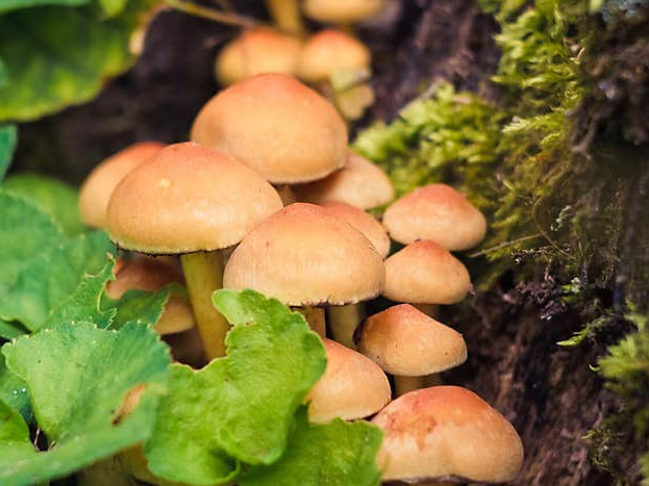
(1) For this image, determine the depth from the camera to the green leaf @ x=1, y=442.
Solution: 11.7in
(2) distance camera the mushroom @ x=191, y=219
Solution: 12.2in
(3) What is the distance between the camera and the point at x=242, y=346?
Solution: 11.8in
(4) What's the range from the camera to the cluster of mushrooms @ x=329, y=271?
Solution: 11.9in
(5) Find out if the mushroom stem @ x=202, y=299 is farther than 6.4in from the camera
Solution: yes
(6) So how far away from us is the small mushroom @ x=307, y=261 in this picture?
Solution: 11.9in
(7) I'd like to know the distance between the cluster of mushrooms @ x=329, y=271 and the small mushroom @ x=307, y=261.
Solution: 0.2in
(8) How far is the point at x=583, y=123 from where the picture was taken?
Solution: 12.3in
